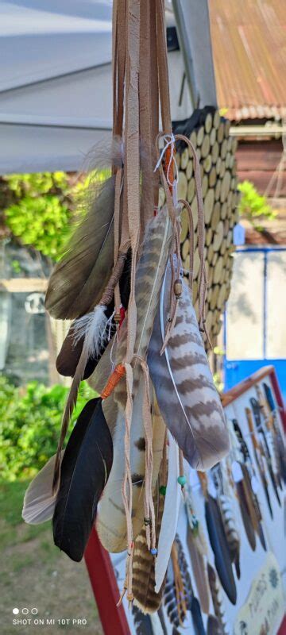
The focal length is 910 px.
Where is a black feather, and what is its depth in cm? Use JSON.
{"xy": [83, 480], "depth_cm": 63.0}
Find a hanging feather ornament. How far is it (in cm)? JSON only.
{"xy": [186, 383], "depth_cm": 64.0}
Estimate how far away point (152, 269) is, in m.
0.659
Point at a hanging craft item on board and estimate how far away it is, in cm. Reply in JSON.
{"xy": [218, 541], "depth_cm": 111.8}
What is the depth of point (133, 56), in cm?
66.7
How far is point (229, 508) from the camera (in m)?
1.175
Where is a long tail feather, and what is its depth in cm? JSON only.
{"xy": [168, 516], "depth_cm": 67.0}
